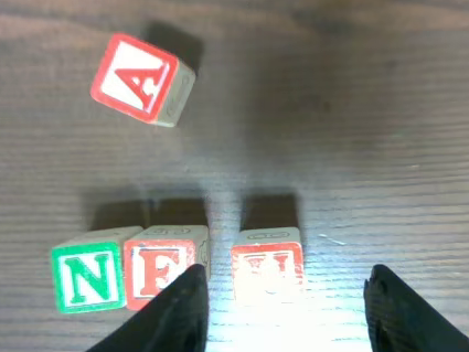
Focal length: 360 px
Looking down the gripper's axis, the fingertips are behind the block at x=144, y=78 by 7.8 centimetres.
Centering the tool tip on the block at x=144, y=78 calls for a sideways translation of 5.8 centimetres to the left.
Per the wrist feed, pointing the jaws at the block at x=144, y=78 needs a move up.
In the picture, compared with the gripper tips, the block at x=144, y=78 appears higher.
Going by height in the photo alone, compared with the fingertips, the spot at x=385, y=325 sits lower.
